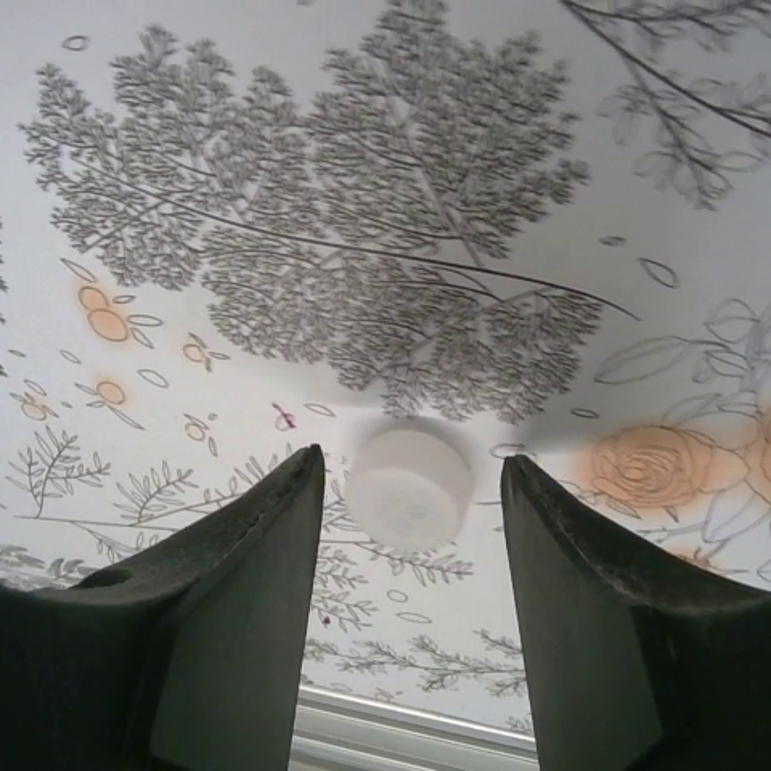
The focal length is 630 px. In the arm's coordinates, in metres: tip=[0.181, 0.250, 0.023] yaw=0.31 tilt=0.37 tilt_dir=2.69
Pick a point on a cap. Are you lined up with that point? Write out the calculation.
Cap: at (410, 490)
Spot straight below the gripper: (424, 434)
Gap right in the picture ~ -0.002 m
Gap up in the picture ~ -0.012 m
Picture right, in the arm's axes = (cos(yaw), sin(yaw)) = (cos(0.31), sin(0.31)) = (0.952, 0.305)
Picture up, in the arm's axes = (-sin(yaw), cos(yaw)) = (-0.305, 0.952)
Move = gap right * picture right + gap up * picture up = -0.002 * (0.952, 0.305) + (-0.012) * (-0.305, 0.952) = (0.002, -0.012) m
Target = tip + move = (0.181, 0.250) + (0.002, -0.012) = (0.183, 0.238) m
Length of the move = sqrt(0.002**2 + (-0.012)**2) = 0.012 m
Lined up (within 0.02 m)? 0.012 < 0.02, so yes
